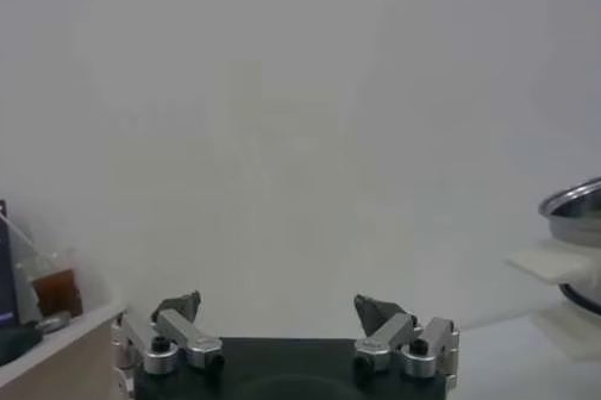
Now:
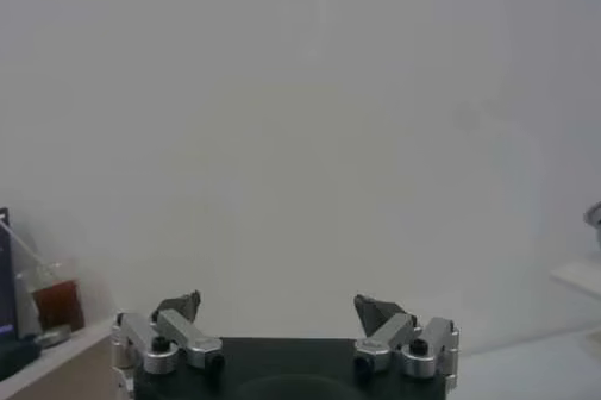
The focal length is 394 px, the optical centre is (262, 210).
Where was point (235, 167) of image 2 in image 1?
[226, 159]
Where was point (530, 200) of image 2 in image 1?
[504, 190]
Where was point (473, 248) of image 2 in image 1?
[451, 235]
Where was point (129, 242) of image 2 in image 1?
[124, 232]
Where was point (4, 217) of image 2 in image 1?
[1, 208]
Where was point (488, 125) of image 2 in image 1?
[466, 119]
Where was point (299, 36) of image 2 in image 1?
[287, 32]
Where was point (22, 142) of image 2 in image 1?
[17, 135]
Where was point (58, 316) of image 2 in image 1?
[58, 303]
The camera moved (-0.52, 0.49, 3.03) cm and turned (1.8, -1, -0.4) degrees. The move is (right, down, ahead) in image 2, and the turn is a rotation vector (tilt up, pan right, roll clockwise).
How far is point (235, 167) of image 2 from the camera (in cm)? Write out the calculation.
Same point in image 1: (226, 159)
Lens distortion: small
Corrected for the turn = (226, 159) rotated by (-1.8, 1, 0.4) degrees = (233, 171)
Parallax in y = 171 - 167 = 4 px, too small to triangulate
Depth by eye ≈ 67.5 cm
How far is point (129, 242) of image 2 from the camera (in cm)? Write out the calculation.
Same point in image 1: (124, 232)
Lens distortion: small
Corrected for the turn = (124, 232) rotated by (-1.8, 1, 0.4) degrees = (131, 243)
Parallax in x = 131 - 129 = 2 px, too small to triangulate
Depth by eye ≈ 72.5 cm
